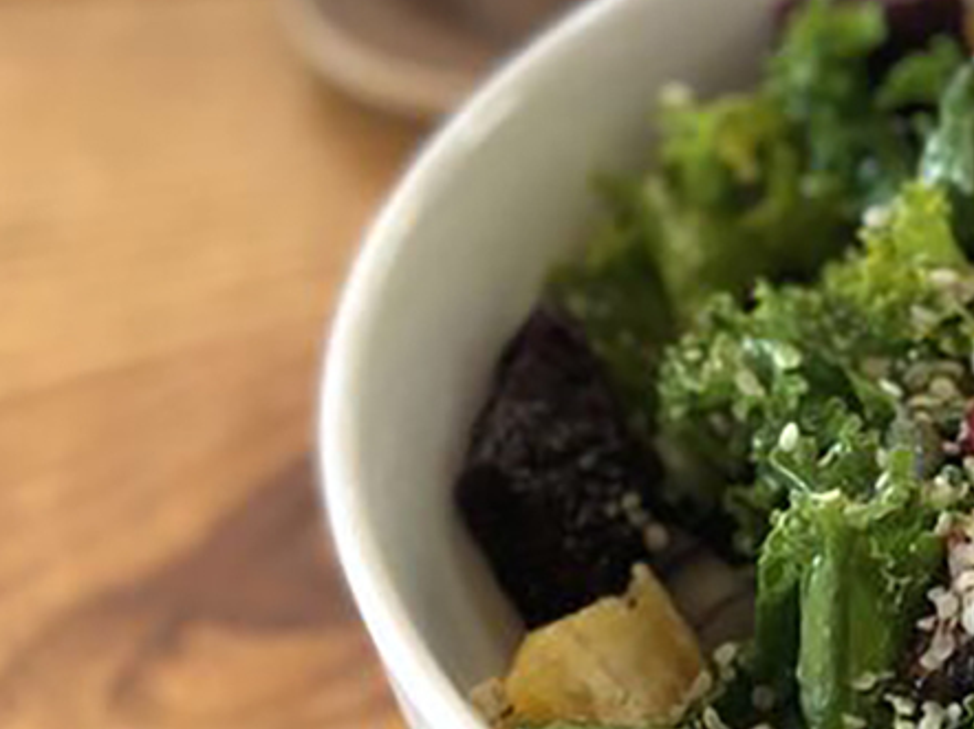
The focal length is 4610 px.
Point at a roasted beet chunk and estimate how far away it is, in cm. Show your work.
Pixel: (556, 474)
Endpoints: (540, 307), (567, 611)
Span in the image = sqrt((567 - 540)^2 + (611 - 307)^2) = 305 px
True span ≈ 3.0 cm
Depth = focal length * true span / span in the image = 4610 * 3.0 / 305 = 45.3 cm
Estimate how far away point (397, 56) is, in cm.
57.4
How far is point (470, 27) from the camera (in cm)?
58.4
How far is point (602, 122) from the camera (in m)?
0.49
